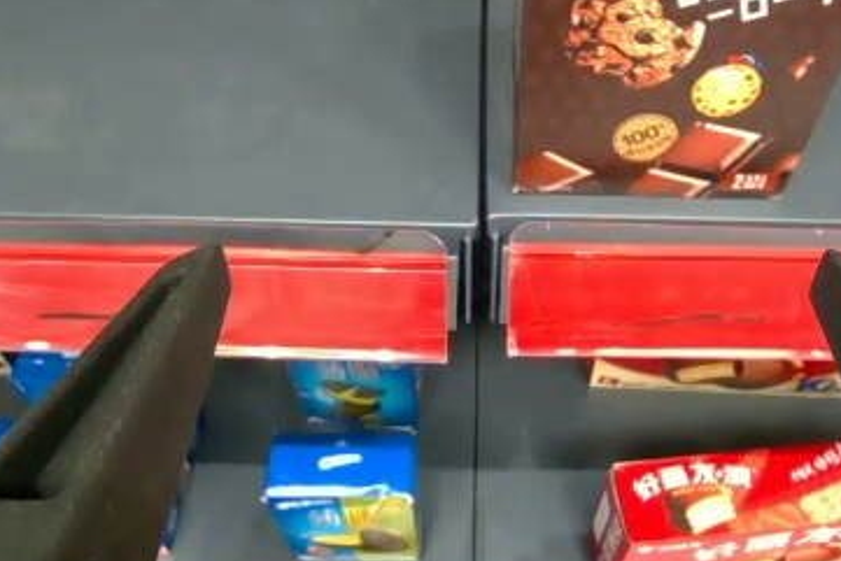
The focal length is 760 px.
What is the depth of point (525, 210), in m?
0.251
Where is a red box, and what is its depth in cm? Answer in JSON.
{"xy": [716, 517], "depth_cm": 49.8}
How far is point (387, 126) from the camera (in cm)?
27.8
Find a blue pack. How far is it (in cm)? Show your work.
Pixel: (343, 478)
Edge pixels: (264, 495), (413, 495)
Size in pixels = 413 - 264 = 149 px
Actual size ≈ 9.8 cm
Distance = focal length × actual size / size in pixels = 760 × 9.8 / 149 = 50.0 cm
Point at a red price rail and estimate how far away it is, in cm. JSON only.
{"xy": [623, 292], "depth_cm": 25.1}
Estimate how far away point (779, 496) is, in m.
0.503
